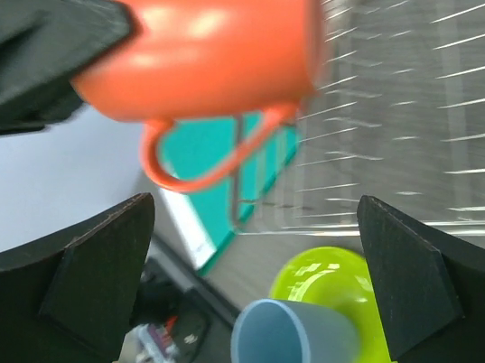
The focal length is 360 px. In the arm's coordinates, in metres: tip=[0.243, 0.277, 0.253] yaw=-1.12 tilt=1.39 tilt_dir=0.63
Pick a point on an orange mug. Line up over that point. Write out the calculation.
Orange mug: at (226, 42)
Where the gripper would land: (444, 267)
Error right in the picture ≈ 0.024 m (measured parallel to the ground, though from here the point appears left of the landing spot)
Error up in the picture ≈ 0.046 m
Picture right, in the arm's axes = (cos(yaw), sin(yaw)) = (cos(-1.12), sin(-1.12)) = (0.436, -0.900)
Picture up, in the arm's axes = (-sin(yaw), cos(yaw)) = (0.900, 0.436)
Move = error right × picture right + error up × picture up = 0.024 × (0.436, -0.900) + 0.046 × (0.900, 0.436) = (0.052, -0.002) m
Target = tip + move = (0.243, 0.277) + (0.052, -0.002) = (0.295, 0.275) m
Length of the move = √(0.052² + (-0.002)²) = 0.052 m
Already lined up (within 0.02 m)? 0.052 ≥ 0.02, so no
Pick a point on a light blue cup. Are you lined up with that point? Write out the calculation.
Light blue cup: at (282, 339)
Where the gripper would land: (444, 267)
Error right in the picture ≈ -0.133 m
Error up in the picture ≈ -0.057 m
Picture right, in the arm's axes = (cos(yaw), sin(yaw)) = (cos(-1.12), sin(-1.12)) = (0.436, -0.900)
Picture up, in the arm's axes = (-sin(yaw), cos(yaw)) = (0.900, 0.436)
Move = error right × picture right + error up × picture up = -0.133 × (0.436, -0.900) + (-0.057) × (0.900, 0.436) = (-0.109, 0.095) m
Target = tip + move = (0.243, 0.277) + (-0.109, 0.095) = (0.134, 0.372) m
Length of the move = √((-0.109)² + 0.095²) = 0.145 m
Lined up (within 0.02 m)? 0.145 ≥ 0.02, so no
